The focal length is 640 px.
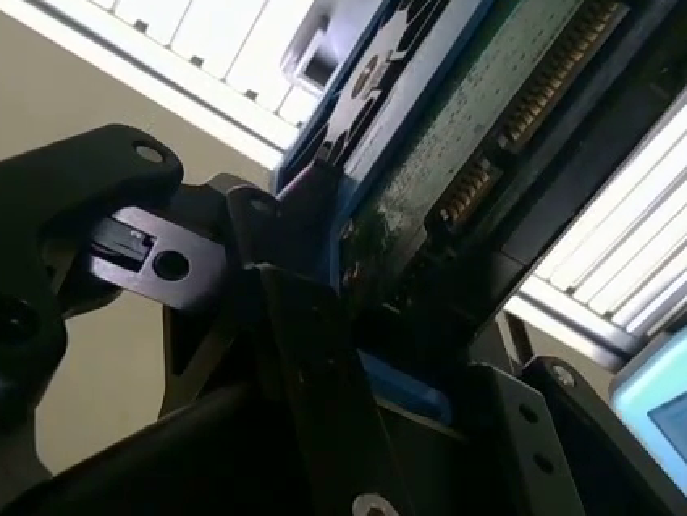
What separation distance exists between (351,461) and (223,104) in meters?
0.388

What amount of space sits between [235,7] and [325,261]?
32.2cm

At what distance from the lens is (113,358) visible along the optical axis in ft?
5.221

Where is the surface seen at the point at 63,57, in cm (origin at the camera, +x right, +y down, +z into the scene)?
(-54.2, -38.9, 121.8)

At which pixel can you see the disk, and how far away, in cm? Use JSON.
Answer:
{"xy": [516, 68], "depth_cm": 10.4}

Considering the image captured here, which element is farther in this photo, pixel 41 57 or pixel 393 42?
pixel 41 57

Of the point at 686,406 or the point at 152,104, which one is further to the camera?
the point at 152,104

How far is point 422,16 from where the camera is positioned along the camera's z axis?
0.153 m

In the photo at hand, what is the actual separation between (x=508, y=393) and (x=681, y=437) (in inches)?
19.30

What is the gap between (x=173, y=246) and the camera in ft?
0.356

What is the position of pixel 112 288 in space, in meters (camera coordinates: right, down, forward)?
(-0.039, 0.005, 0.109)

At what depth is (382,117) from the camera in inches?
5.57

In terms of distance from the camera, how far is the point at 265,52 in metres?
0.414

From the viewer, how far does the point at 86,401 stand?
1.686 meters

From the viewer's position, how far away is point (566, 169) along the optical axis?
0.332ft

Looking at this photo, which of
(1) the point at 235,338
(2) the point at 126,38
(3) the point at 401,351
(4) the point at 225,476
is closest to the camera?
(4) the point at 225,476

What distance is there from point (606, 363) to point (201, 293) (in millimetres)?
478

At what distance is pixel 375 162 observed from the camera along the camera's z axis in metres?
0.131
